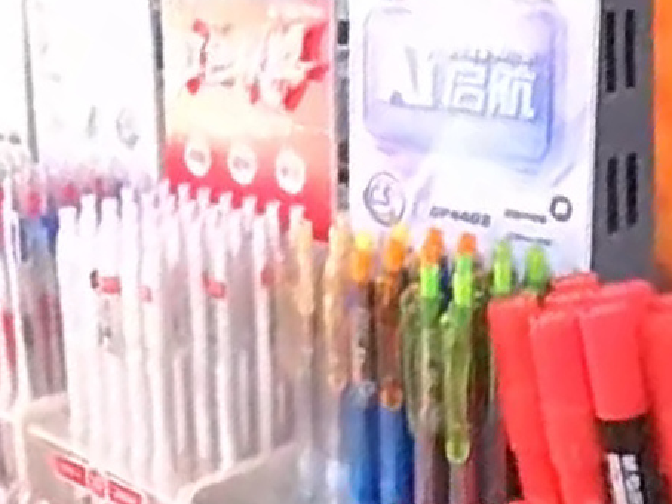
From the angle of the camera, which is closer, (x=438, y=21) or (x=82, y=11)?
(x=438, y=21)

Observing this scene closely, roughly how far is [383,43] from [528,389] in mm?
148

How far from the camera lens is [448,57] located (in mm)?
406

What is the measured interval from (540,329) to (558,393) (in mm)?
20

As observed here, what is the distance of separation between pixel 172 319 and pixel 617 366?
185mm

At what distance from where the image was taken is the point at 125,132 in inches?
22.01

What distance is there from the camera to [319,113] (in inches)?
17.99

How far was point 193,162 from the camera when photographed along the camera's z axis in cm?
52.5

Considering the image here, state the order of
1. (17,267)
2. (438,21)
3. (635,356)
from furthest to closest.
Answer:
(17,267) → (438,21) → (635,356)

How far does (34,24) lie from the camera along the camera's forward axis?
61.1 cm

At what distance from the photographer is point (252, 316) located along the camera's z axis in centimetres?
45.3

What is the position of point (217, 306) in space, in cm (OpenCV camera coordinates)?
(-4.4, 2.0, 44.6)

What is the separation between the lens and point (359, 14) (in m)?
0.433

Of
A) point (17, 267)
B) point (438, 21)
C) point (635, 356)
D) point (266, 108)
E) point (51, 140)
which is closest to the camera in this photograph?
point (635, 356)

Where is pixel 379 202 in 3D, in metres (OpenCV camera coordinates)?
(0.016, -0.019, 0.442)

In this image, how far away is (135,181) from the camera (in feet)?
1.831

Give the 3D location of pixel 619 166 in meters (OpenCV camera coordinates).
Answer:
(0.100, -0.030, 0.408)

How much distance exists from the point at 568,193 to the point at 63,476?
0.253 metres

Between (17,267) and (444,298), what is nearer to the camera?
(444,298)

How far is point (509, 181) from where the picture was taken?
394 mm

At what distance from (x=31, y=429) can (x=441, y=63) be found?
0.805ft

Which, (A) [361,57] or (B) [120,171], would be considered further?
(B) [120,171]

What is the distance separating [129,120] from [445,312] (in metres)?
0.258
